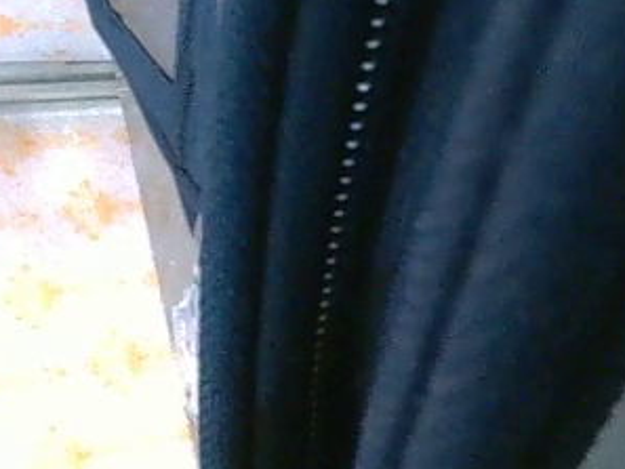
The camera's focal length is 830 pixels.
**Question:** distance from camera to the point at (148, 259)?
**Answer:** 0.777 m

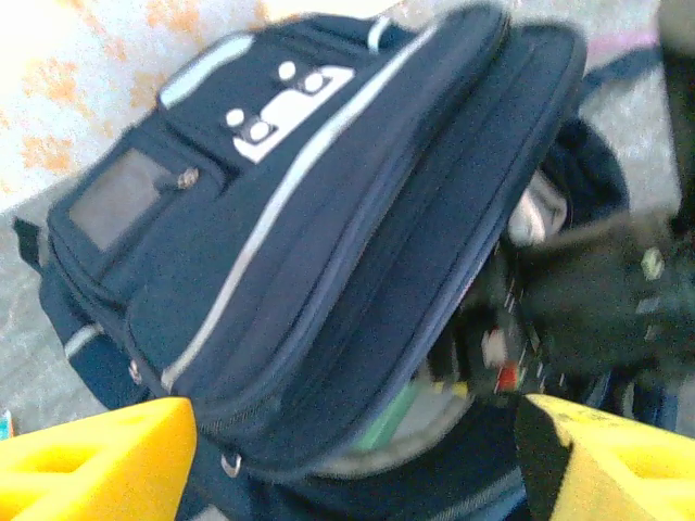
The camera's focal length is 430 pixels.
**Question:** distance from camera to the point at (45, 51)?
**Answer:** 0.396 m

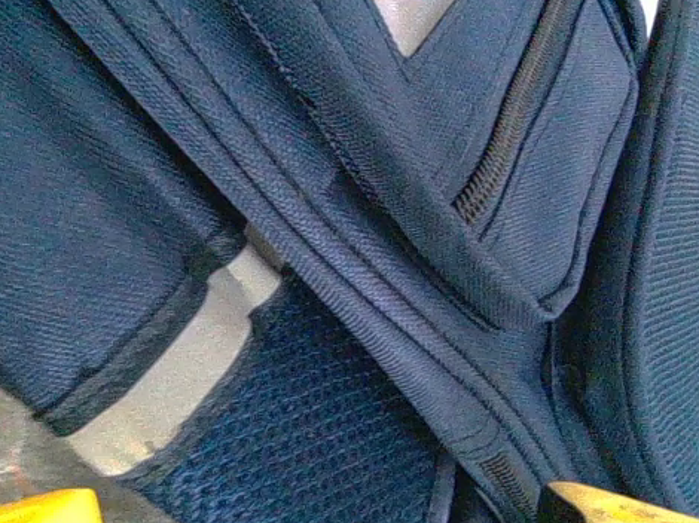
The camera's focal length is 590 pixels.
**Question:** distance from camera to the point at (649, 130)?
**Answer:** 0.181 m

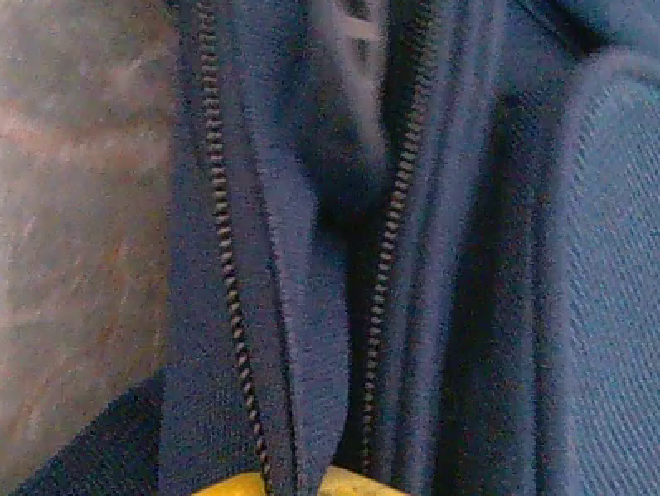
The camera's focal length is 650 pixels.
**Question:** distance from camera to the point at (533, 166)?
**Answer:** 0.104 m

